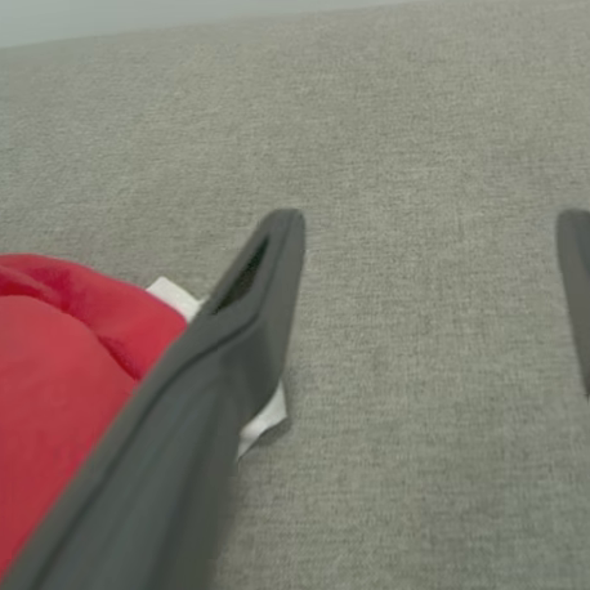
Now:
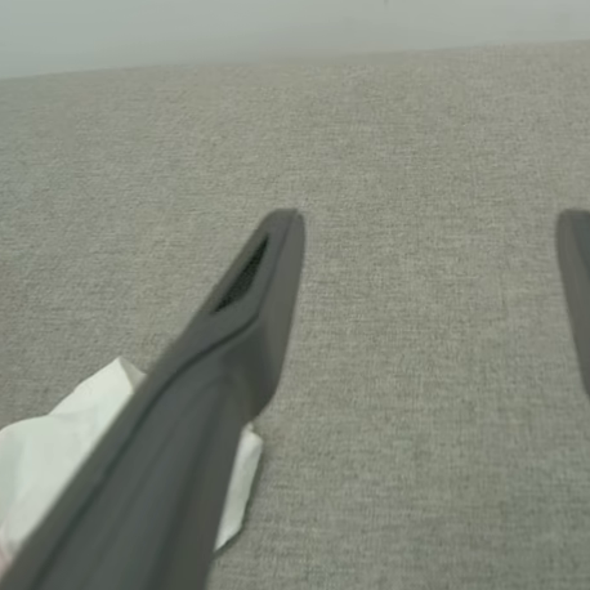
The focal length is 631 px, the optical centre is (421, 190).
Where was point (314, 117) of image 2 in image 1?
[277, 69]
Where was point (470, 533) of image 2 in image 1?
[427, 433]
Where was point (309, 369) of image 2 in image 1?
hidden
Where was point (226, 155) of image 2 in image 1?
[189, 107]
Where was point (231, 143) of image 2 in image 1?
[194, 96]
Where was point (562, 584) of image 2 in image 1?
[514, 472]
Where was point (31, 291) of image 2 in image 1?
out of view
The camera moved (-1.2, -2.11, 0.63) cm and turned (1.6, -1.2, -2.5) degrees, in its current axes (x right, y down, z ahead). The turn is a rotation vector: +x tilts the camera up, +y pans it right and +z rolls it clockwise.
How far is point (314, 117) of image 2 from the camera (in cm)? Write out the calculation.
In image 1: (277, 69)
Lens distortion: small
With the camera's turn undone = (277, 69) rotated by (-1.6, 1.2, 2.5) degrees = (296, 82)
Parallax in y = 82 - 117 = -35 px
Pixels from centre = 82 - 190 = -108 px
Depth = (focal length * move down - pixels from centre * move ahead) / parallax = (631 * (-2.11) - (-108) * 0.63) / (-35) = (-1331.41 - (-68.04)) / (-35) = -1263.37 / (-35) = 36.1 cm
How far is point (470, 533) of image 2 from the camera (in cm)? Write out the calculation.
In image 1: (427, 433)
Lens distortion: small
With the camera's turn undone = (427, 433) rotated by (-1.6, 1.2, 2.5) degrees = (429, 454)
Parallax in y = 454 - 533 = -79 px
Pixels from centre = 454 - 190 = 264 px
Depth = (focal length * move down - pixels from centre * move ahead) / parallax = (631 * (-2.11) - 264 * 0.63) / (-79) = (-1331.41 - 166.32) / (-79) = -1497.73 / (-79) = 19.0 cm
